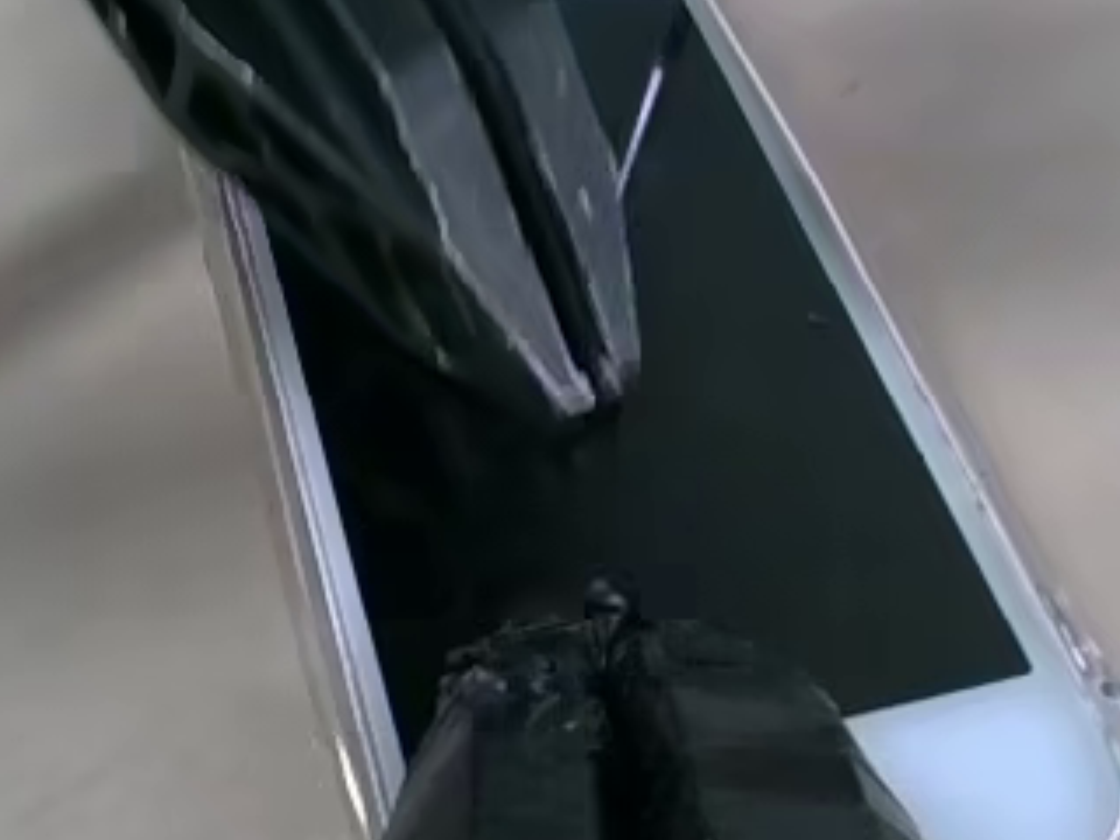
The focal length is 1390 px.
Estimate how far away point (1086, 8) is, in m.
0.14
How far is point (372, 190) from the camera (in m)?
0.10
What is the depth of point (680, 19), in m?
0.15
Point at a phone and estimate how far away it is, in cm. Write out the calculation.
Position in the image: (778, 491)
Endpoints: (320, 699), (908, 352)
Size in the image = sqrt((908 - 320)**2 + (699 - 352)**2) = 683 px
Actual size ~ 6.2 cm
Depth = focal length * actual size / size in the image = 1390 * 6.2 / 683 = 12.6 cm
